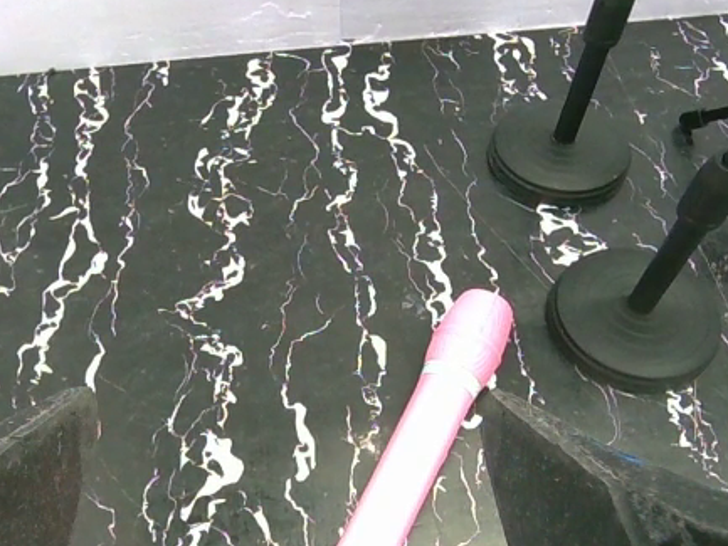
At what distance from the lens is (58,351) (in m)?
0.444

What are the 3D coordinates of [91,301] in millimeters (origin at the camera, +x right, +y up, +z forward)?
(-201, -21, 470)

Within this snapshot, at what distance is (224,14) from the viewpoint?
2.022 ft

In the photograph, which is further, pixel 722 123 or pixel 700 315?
pixel 722 123

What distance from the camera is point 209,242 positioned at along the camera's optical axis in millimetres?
504

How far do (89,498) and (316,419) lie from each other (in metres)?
0.150

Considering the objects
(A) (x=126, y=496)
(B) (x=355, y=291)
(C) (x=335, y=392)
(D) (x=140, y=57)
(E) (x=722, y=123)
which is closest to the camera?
(A) (x=126, y=496)

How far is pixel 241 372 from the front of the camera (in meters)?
0.439

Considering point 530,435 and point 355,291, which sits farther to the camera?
point 355,291

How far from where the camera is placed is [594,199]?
1.739 ft

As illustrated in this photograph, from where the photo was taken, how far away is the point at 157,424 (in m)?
0.413

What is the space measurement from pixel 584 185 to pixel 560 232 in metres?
0.041

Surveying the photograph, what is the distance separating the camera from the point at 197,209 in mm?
525

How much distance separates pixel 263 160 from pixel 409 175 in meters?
0.123

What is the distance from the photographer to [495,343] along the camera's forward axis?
0.416 meters

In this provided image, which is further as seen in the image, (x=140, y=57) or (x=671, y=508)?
(x=140, y=57)

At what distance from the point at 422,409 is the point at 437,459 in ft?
0.100

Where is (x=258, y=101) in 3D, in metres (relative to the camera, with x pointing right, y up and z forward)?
(-0.097, 0.155, 0.604)

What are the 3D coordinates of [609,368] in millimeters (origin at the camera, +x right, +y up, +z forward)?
(156, -62, 433)

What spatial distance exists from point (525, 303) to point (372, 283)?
109 millimetres

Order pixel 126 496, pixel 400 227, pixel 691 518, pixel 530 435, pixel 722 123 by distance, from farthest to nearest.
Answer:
1. pixel 722 123
2. pixel 400 227
3. pixel 126 496
4. pixel 530 435
5. pixel 691 518

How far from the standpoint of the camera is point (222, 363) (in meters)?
0.442

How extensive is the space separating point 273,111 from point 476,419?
13.03 inches
